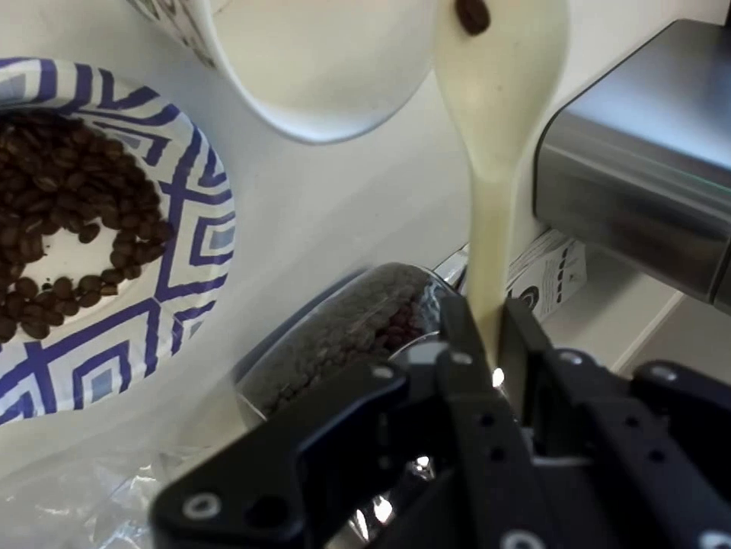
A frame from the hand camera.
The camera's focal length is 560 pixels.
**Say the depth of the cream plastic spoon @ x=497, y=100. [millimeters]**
Estimated at 145 millimeters.

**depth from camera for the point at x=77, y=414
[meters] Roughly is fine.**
Roughly 0.30 meters.

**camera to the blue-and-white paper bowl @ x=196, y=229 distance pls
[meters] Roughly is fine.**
The blue-and-white paper bowl @ x=196, y=229 sits about 0.26 meters away.

